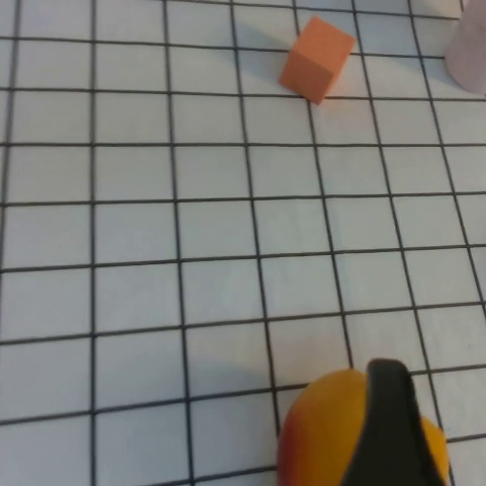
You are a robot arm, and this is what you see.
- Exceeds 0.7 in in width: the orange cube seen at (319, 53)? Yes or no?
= yes
